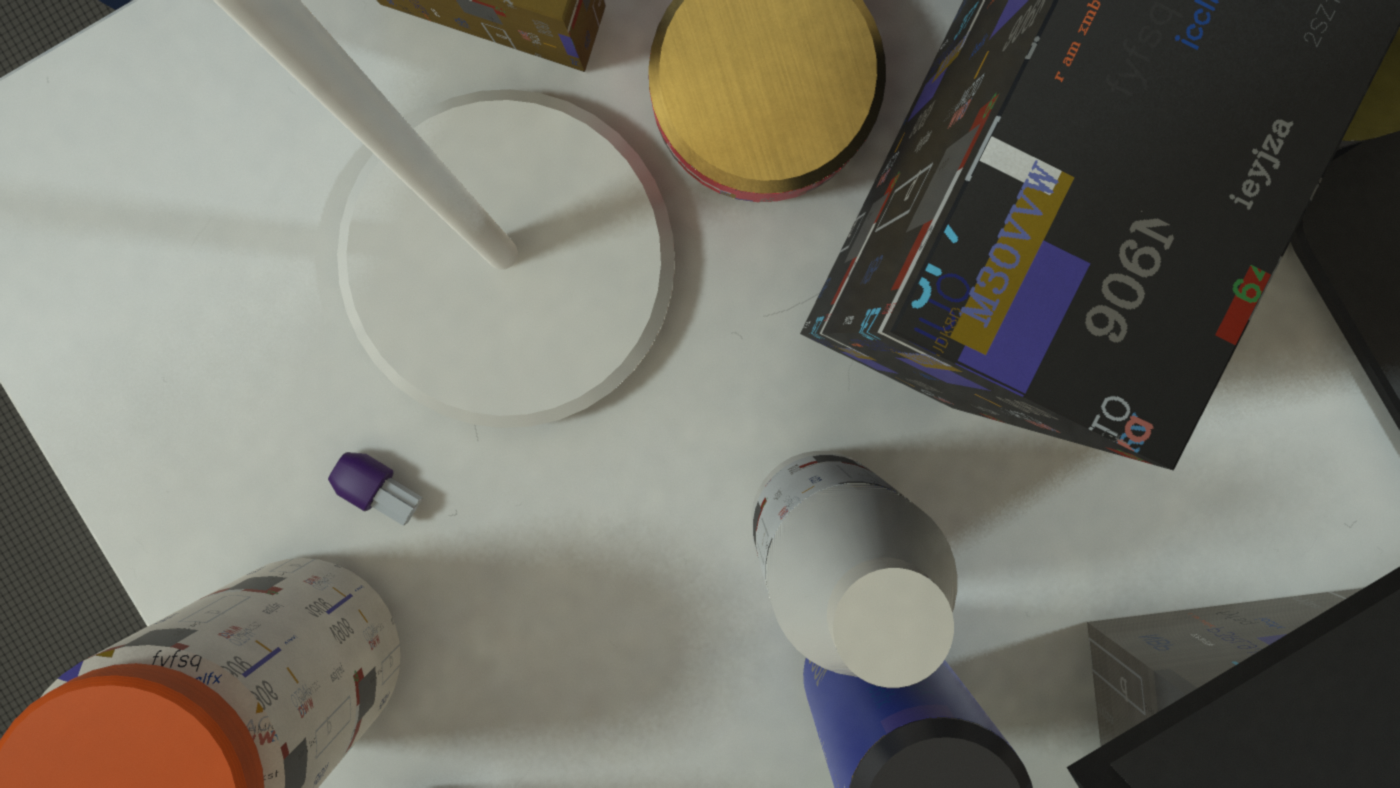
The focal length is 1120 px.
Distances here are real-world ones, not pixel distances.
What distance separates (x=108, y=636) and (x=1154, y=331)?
143.6 cm

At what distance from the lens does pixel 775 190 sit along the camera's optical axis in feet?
1.31

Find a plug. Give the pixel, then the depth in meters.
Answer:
(372,487), 0.423 meters

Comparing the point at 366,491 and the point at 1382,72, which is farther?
the point at 366,491

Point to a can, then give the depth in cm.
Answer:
(766, 91), 39.6 cm

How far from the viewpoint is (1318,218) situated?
424 millimetres

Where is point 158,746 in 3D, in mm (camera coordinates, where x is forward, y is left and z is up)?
(292, 141, -92)

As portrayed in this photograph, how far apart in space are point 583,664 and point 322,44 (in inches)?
11.01

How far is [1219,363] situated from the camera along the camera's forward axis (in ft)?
0.76

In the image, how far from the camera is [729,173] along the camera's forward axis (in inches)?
15.64

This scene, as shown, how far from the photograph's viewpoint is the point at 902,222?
0.29 m

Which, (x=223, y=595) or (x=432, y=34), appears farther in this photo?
(x=432, y=34)

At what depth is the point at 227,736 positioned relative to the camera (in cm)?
29.4

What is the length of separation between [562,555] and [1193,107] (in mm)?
288

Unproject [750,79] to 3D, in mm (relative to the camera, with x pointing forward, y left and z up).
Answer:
(395, -18, 111)

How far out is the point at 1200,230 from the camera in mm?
230

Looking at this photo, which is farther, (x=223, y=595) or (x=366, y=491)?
(x=366, y=491)

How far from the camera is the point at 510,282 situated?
0.42 meters

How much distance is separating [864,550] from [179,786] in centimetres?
19.0
